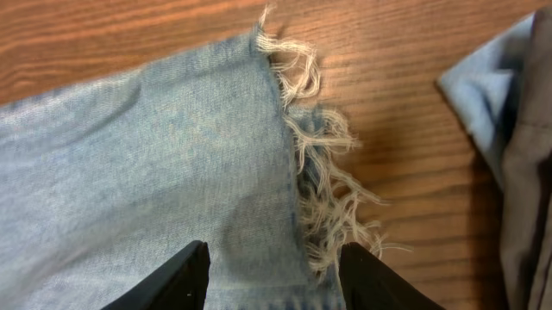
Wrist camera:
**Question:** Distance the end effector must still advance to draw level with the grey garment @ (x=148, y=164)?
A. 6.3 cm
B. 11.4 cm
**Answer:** A.

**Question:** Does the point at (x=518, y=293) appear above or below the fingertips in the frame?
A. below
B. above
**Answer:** A.

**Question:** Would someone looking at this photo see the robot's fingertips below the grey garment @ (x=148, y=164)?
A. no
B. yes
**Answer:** B.

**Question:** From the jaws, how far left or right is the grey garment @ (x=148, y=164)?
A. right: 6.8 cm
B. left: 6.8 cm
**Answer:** B.

